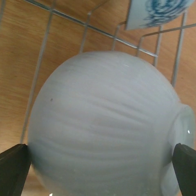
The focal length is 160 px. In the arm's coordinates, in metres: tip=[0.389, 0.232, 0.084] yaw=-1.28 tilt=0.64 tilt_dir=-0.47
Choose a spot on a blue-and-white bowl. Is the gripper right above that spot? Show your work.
Blue-and-white bowl: pixel (154, 12)
Spot straight below the gripper: (101, 153)
Gap right in the picture: about 0.030 m
Gap up in the picture: about 0.086 m
Picture right, in the arm's axes = (cos(yaw), sin(yaw)) = (cos(-1.28), sin(-1.28)) = (0.287, -0.958)
Picture up, in the arm's axes = (-sin(yaw), cos(yaw)) = (0.958, 0.287)
Move = gap right * picture right + gap up * picture up = 0.030 * (0.287, -0.958) + 0.086 * (0.958, 0.287) = (0.091, -0.004) m
Target = tip + move = (0.389, 0.232) + (0.091, -0.004) = (0.480, 0.228) m
Distance to move = sqrt(0.091^2 + (-0.004)^2) = 0.091 m
Lined up (within 0.02 m)? 0.091 >= 0.02, so no
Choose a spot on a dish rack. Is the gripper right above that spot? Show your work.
Dish rack: pixel (40, 61)
Spot straight below the gripper: (101, 153)
Gap right in the picture: about -0.027 m
Gap up in the picture: about 0.067 m
Picture right, in the arm's axes = (cos(yaw), sin(yaw)) = (cos(-1.28), sin(-1.28)) = (0.287, -0.958)
Picture up, in the arm's axes = (-sin(yaw), cos(yaw)) = (0.958, 0.287)
Move = gap right * picture right + gap up * picture up = -0.027 * (0.287, -0.958) + 0.067 * (0.958, 0.287) = (0.056, 0.045) m
Target = tip + move = (0.389, 0.232) + (0.056, 0.045) = (0.445, 0.277) m
Distance to move = sqrt(0.056^2 + 0.045^2) = 0.072 m
Lined up (within 0.02 m)? 0.072 >= 0.02, so no
